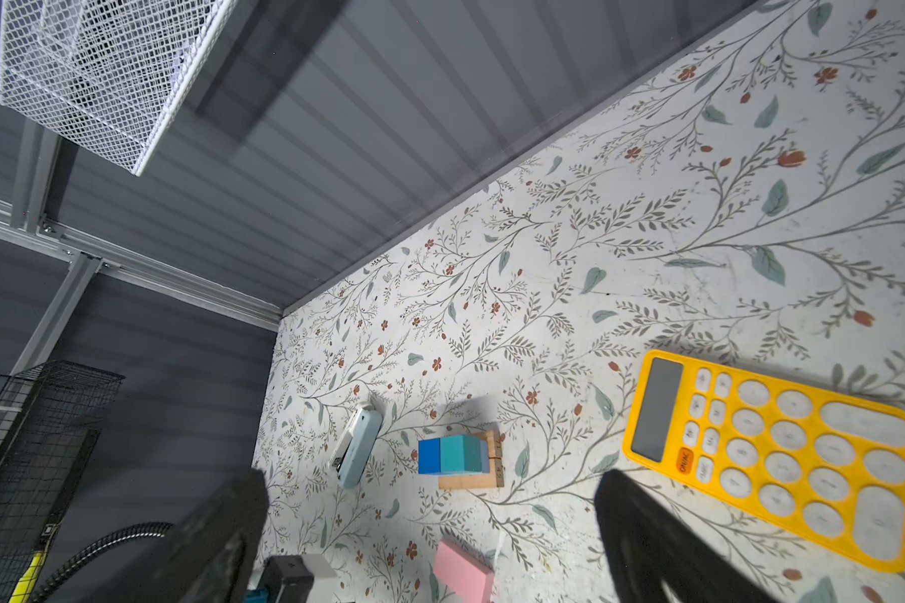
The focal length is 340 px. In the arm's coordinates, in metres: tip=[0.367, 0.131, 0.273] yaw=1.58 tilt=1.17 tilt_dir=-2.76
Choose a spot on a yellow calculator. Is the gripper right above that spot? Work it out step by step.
Yellow calculator: pixel (812, 457)
Going straight down, the gripper lands at: (648, 508)
Error right in the image ≈ 0.102 m
Error up in the image ≈ 0.022 m
Image right, in the arm's axes = (cos(yaw), sin(yaw)) = (cos(1.58), sin(1.58)) = (-0.009, 1.000)
Image up, in the arm's axes = (-sin(yaw), cos(yaw)) = (-1.000, -0.009)
Move = error right * image right + error up * image up = 0.102 * (-0.009, 1.000) + 0.022 * (-1.000, -0.009) = (-0.023, 0.102) m
Target = tip + move = (0.367, 0.131) + (-0.023, 0.102) = (0.344, 0.233) m
Distance to move = sqrt((-0.023)^2 + 0.102^2) = 0.105 m
Lined up (within 0.02 m)? 0.105 >= 0.02, so no
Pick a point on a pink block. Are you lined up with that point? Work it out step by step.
Pink block: pixel (467, 576)
Going straight down, the gripper lands at: (648, 508)
Error right in the image ≈ -0.169 m
Error up in the image ≈ -0.047 m
Image right, in the arm's axes = (cos(yaw), sin(yaw)) = (cos(1.58), sin(1.58)) = (-0.009, 1.000)
Image up, in the arm's axes = (-sin(yaw), cos(yaw)) = (-1.000, -0.009)
Move = error right * image right + error up * image up = -0.169 * (-0.009, 1.000) + (-0.047) * (-1.000, -0.009) = (0.049, -0.169) m
Target = tip + move = (0.367, 0.131) + (0.049, -0.169) = (0.416, -0.038) m
Distance to move = sqrt(0.049^2 + (-0.169)^2) = 0.176 m
Lined up (within 0.02 m)? 0.176 >= 0.02, so no
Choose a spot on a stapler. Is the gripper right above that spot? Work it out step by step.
Stapler: pixel (350, 457)
Going straight down, the gripper lands at: (648, 508)
Error right in the image ≈ -0.343 m
Error up in the image ≈ 0.067 m
Image right, in the arm's axes = (cos(yaw), sin(yaw)) = (cos(1.58), sin(1.58)) = (-0.009, 1.000)
Image up, in the arm's axes = (-sin(yaw), cos(yaw)) = (-1.000, -0.009)
Move = error right * image right + error up * image up = -0.343 * (-0.009, 1.000) + 0.067 * (-1.000, -0.009) = (-0.064, -0.344) m
Target = tip + move = (0.367, 0.131) + (-0.064, -0.344) = (0.303, -0.213) m
Distance to move = sqrt((-0.064)^2 + (-0.344)^2) = 0.350 m
Lined up (within 0.02 m)? 0.350 >= 0.02, so no
